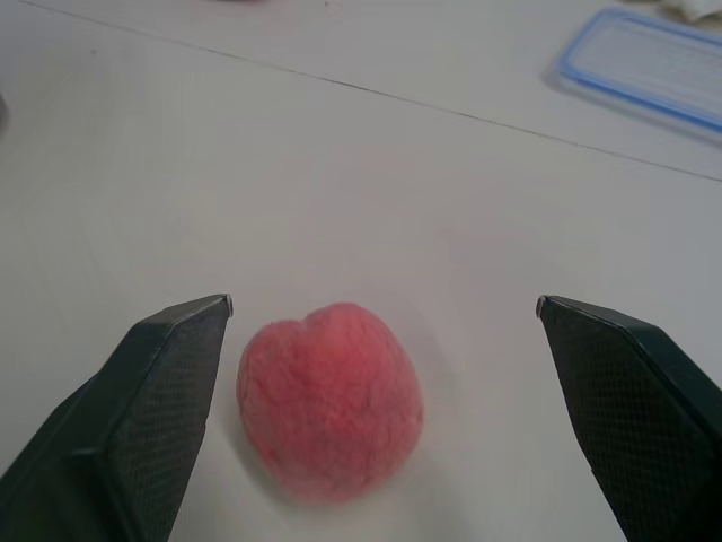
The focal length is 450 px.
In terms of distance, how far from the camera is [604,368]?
0.076 m

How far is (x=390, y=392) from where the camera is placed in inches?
5.28

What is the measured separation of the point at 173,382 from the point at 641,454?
73mm

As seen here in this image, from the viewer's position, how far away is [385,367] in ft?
0.442

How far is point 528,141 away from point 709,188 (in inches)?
4.24

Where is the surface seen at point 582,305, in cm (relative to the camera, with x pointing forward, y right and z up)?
(9.0, 4.6, -0.7)

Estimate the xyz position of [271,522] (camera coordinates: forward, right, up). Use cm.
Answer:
(14.1, -2.7, -8.0)

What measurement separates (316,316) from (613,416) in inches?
3.55

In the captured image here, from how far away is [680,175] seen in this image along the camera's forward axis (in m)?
0.271

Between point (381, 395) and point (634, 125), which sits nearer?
point (381, 395)

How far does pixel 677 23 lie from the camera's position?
39.4 centimetres

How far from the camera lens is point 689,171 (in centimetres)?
27.3

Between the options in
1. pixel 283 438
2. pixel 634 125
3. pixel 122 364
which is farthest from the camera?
pixel 634 125

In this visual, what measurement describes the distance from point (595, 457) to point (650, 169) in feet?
0.849

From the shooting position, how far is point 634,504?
6.8 centimetres

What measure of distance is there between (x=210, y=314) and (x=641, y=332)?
7.7cm

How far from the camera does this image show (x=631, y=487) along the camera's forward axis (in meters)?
0.069

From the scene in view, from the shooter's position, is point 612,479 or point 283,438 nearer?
point 612,479

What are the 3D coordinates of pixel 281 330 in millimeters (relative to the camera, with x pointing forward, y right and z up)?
(141, -23, -19)

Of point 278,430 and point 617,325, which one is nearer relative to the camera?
point 617,325

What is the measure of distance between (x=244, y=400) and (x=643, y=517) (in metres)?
0.105

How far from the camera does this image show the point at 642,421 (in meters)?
0.066

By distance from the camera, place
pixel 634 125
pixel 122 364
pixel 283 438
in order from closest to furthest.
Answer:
pixel 122 364, pixel 283 438, pixel 634 125
